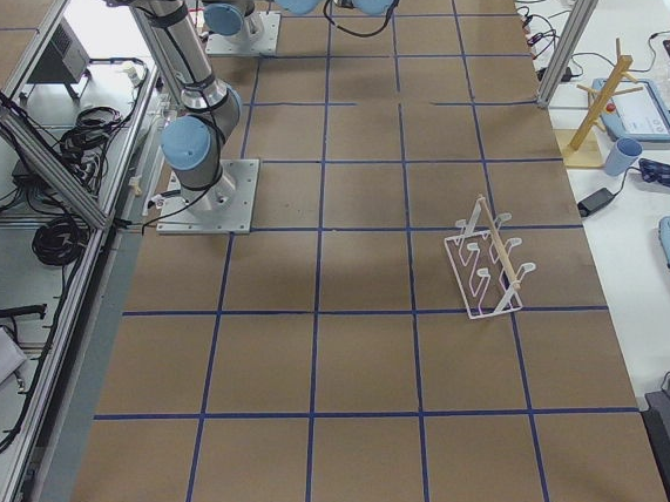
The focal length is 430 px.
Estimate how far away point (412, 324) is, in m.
1.05
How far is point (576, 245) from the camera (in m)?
1.15
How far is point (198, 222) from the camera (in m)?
1.18
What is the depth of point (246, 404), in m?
0.96
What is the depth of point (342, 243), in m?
1.16
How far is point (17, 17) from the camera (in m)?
1.62
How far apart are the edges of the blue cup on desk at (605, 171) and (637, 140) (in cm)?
12.8
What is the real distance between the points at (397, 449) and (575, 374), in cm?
43.8
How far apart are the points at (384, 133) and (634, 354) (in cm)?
91.7
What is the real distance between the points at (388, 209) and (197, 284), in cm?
54.6
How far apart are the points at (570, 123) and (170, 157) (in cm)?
126.4
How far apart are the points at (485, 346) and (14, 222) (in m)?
2.12
